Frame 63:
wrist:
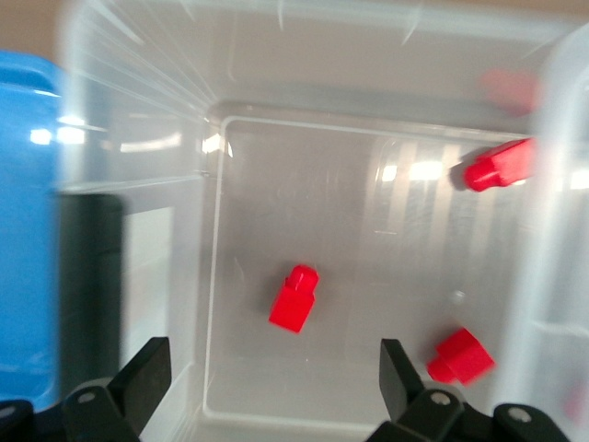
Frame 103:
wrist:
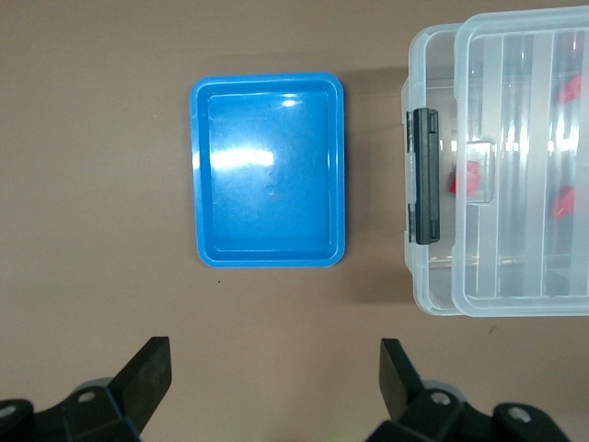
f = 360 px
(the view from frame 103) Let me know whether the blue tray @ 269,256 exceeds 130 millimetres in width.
Yes
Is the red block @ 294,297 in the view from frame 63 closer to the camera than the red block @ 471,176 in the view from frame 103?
Yes
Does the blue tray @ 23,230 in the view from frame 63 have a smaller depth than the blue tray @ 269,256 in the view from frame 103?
Yes
